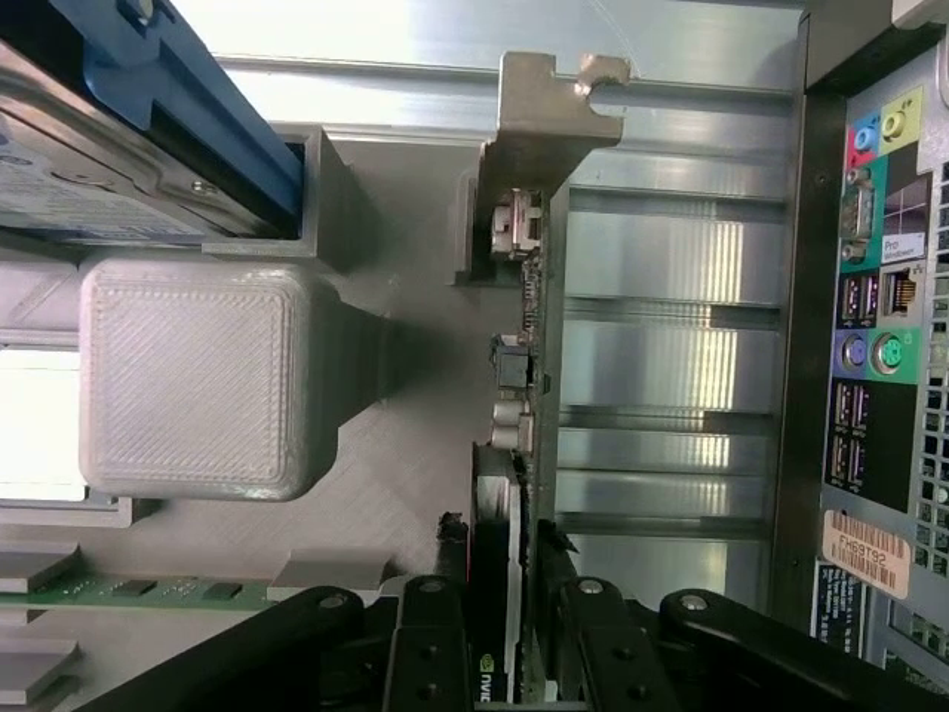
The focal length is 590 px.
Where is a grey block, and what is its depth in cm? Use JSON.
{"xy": [187, 380], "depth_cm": 6.6}
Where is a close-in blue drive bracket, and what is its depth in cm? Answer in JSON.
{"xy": [193, 103], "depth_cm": 10.2}
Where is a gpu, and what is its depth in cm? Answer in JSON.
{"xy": [524, 370], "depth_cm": 14.1}
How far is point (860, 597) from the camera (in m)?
0.20
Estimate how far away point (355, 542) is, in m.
0.21
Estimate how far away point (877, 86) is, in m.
0.18
